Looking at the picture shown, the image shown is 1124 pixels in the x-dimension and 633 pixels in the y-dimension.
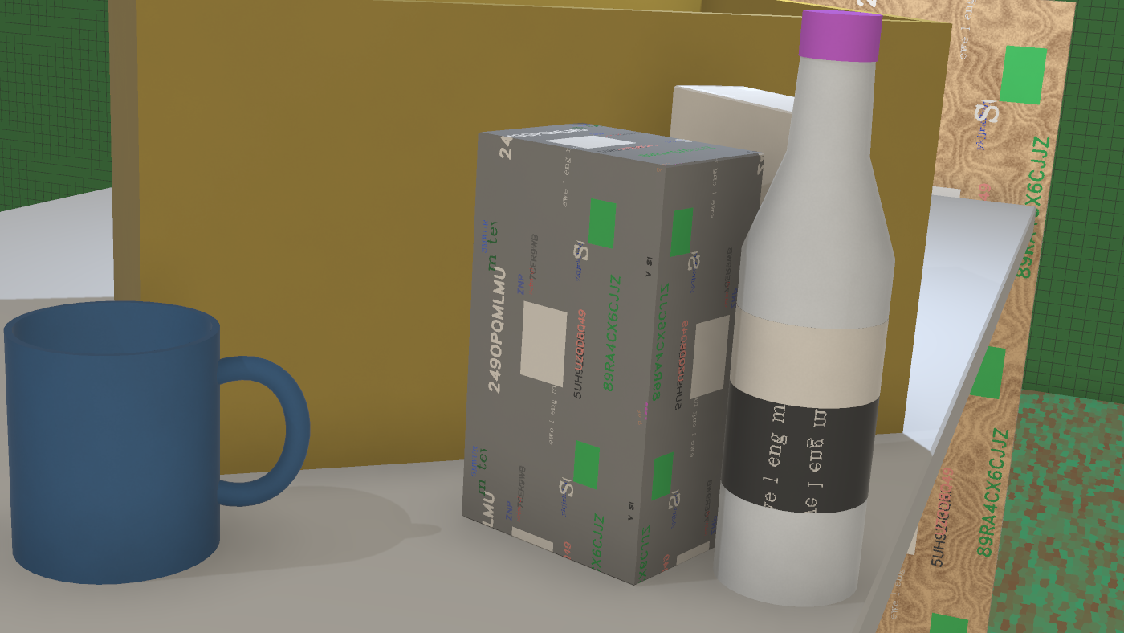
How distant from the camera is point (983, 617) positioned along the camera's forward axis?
5.527 feet

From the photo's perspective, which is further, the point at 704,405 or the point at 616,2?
the point at 616,2

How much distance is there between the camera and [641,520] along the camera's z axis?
0.598 meters

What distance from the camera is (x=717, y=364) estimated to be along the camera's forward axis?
61.7 centimetres

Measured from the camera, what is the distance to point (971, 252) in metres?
1.309

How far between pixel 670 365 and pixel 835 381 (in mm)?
65

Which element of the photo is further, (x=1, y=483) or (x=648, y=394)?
(x=1, y=483)

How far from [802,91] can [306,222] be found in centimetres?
24.0

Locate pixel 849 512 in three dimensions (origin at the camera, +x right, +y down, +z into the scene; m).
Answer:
(0.114, 0.077, 0.591)

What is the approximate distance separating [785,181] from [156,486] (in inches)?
10.60

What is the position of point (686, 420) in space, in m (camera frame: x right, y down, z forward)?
(0.051, 0.042, 0.608)

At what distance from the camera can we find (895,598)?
171.7 cm

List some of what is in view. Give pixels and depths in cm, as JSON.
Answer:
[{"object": "box", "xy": [604, 341], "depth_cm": 59.4}, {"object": "bottle", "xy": [809, 338], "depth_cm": 56.7}]

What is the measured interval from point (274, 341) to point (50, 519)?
0.483ft

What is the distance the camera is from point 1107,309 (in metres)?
3.655

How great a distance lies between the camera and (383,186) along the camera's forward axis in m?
0.686

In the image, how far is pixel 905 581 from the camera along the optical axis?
1708mm

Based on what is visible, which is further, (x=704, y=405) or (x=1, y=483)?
(x=1, y=483)
